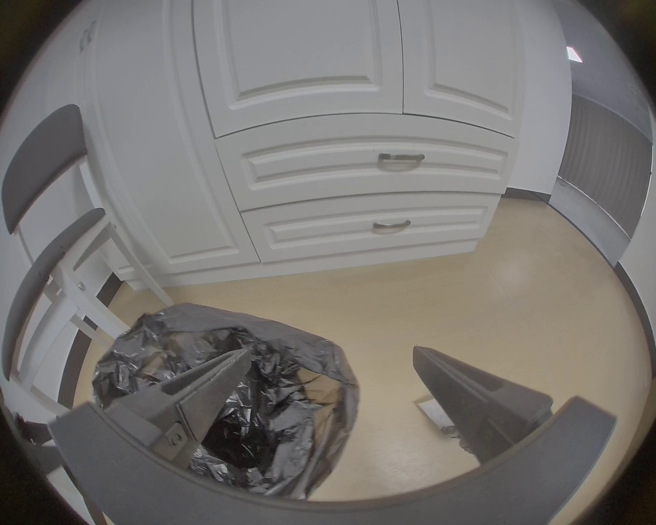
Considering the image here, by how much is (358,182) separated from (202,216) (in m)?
0.418

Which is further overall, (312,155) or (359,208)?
(359,208)

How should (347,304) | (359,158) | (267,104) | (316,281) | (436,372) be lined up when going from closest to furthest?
1. (436,372)
2. (267,104)
3. (359,158)
4. (347,304)
5. (316,281)

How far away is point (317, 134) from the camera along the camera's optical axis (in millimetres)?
310

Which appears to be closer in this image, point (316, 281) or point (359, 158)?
point (359, 158)

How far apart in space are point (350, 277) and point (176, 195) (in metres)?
0.562

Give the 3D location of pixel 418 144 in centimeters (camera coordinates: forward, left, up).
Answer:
(32.5, -20.1, 26.5)

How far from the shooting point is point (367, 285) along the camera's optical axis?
542 mm

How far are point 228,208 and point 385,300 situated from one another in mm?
498

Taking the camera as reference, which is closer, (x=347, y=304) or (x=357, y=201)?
(x=357, y=201)

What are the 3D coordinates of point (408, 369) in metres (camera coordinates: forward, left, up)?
(0.350, -0.186, -0.245)

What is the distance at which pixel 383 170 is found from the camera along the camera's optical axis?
0.368 metres

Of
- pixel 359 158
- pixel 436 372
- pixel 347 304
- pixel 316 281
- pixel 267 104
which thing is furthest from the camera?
pixel 316 281

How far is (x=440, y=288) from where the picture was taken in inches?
19.67

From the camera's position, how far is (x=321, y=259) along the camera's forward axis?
1.848 feet

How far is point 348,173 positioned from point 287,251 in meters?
0.277

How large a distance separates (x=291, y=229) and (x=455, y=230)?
518 millimetres

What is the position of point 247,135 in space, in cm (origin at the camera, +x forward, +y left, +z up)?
(29.4, 16.4, 25.9)

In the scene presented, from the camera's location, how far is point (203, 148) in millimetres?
295

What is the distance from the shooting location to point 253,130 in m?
0.288

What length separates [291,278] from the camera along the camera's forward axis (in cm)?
59.3

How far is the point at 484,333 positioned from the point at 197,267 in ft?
3.015

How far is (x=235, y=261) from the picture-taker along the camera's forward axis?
529 millimetres
